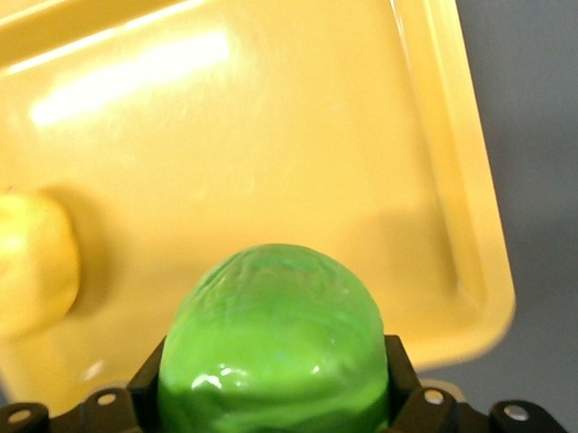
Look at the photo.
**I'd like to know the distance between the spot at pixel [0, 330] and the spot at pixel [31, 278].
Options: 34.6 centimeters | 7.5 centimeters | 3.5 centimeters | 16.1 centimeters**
3.5 centimeters

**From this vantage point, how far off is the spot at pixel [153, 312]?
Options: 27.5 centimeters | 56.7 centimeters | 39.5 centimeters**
27.5 centimeters

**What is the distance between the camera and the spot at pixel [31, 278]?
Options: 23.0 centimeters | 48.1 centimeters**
23.0 centimeters

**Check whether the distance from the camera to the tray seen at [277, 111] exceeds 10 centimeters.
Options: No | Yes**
Yes

